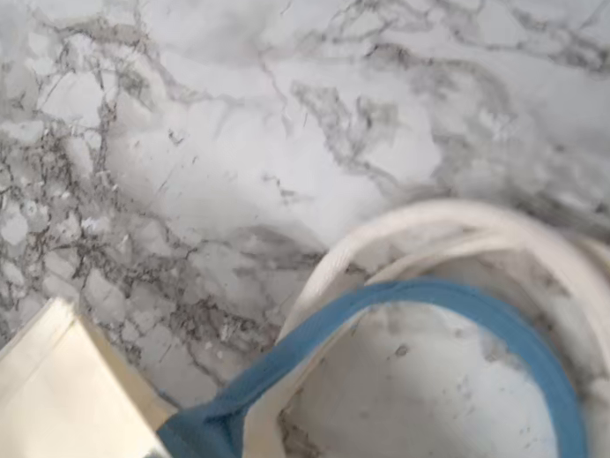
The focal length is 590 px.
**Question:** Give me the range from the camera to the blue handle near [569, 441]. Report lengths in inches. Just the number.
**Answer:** 12.3

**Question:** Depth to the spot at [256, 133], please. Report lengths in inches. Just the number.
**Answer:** 15.4

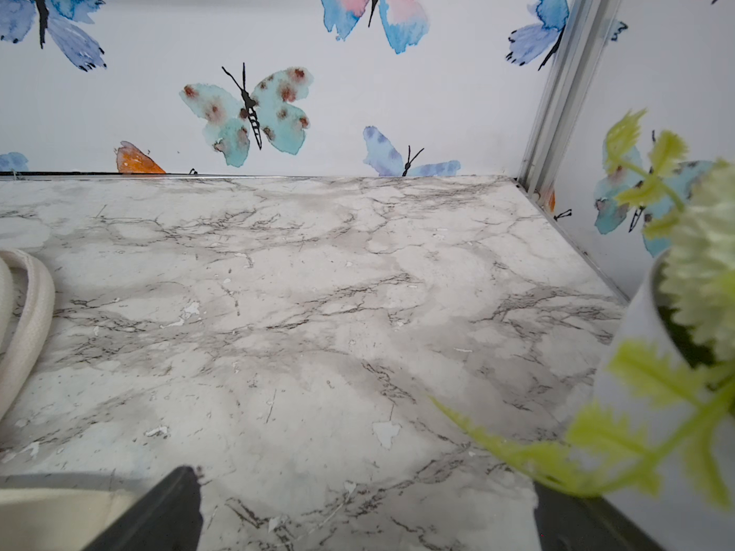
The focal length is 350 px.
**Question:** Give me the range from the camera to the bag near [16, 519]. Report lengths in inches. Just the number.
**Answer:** 5.6

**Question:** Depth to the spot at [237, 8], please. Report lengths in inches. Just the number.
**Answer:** 14.3

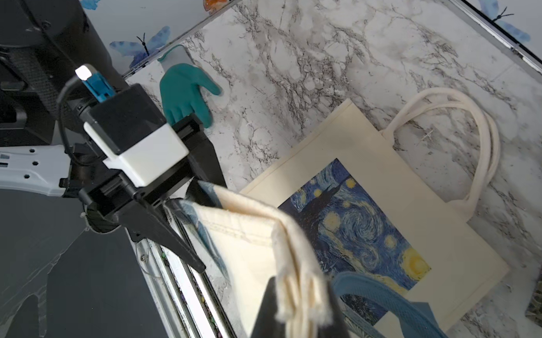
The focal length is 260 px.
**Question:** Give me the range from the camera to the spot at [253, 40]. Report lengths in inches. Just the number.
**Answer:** 23.2

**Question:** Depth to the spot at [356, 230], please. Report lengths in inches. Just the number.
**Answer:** 17.9

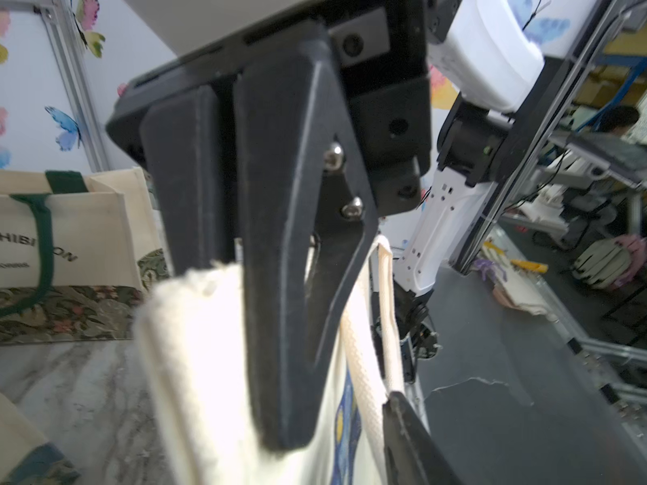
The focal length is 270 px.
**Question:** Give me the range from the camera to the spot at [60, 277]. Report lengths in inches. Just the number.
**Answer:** 14.9

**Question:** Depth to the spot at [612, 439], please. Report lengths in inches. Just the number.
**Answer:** 18.9

